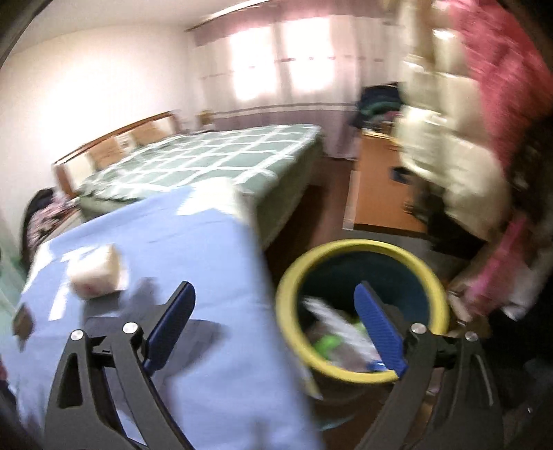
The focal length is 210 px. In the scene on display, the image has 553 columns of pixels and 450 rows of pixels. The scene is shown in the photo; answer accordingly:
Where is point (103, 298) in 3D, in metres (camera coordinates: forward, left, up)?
(0.221, 0.247, -0.103)

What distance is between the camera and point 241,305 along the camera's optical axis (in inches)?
8.32

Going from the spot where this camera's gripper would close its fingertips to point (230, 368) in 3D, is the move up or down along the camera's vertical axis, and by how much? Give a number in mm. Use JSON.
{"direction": "down", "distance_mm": 87}

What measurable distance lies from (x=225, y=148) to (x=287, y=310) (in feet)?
5.146

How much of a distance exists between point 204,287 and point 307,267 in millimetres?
153

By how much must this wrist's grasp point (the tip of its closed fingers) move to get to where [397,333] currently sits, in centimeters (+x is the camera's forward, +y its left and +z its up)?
(-6.4, -4.7, -0.5)

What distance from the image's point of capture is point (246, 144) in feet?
5.085

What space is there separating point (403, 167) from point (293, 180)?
2.304 ft

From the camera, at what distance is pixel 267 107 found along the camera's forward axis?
8.972 ft

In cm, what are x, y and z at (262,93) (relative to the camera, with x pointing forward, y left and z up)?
(263.7, 17.3, 194.0)

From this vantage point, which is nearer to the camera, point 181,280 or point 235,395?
point 235,395

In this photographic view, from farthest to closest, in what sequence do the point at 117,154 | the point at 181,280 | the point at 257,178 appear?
1. the point at 117,154
2. the point at 257,178
3. the point at 181,280

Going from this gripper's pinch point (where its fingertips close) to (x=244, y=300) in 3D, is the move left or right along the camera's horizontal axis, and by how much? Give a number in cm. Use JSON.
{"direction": "left", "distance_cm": 3.3}

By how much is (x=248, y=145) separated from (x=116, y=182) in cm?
118.0

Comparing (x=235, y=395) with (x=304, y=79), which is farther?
(x=304, y=79)

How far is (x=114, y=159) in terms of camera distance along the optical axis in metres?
1.775

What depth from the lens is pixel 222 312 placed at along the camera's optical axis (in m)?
0.206

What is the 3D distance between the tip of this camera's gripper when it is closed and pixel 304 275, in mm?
185

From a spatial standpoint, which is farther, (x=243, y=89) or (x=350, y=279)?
(x=243, y=89)

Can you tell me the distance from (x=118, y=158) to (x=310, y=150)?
2064 millimetres

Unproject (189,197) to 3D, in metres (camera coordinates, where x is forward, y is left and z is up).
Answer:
(0.407, 0.171, 0.062)

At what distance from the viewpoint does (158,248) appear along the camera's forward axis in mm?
303

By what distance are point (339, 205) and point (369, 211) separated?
1.359 metres

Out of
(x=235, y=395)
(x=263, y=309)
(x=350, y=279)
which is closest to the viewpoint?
(x=235, y=395)

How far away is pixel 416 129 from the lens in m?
0.270

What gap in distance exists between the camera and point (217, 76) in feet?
8.712

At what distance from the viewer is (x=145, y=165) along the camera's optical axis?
1653mm
